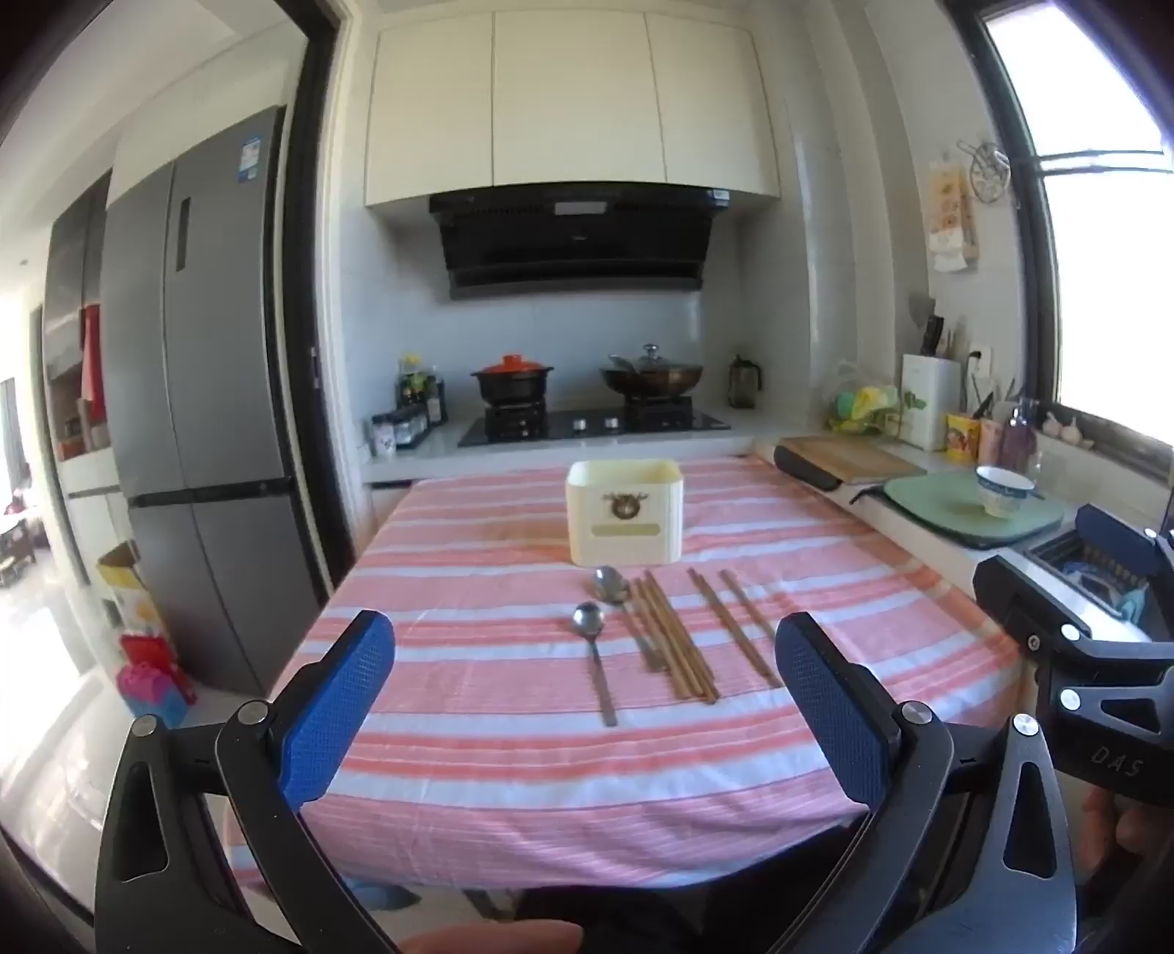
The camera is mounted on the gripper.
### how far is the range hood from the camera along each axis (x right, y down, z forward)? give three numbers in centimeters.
(-9.8, -79.3, 129.1)

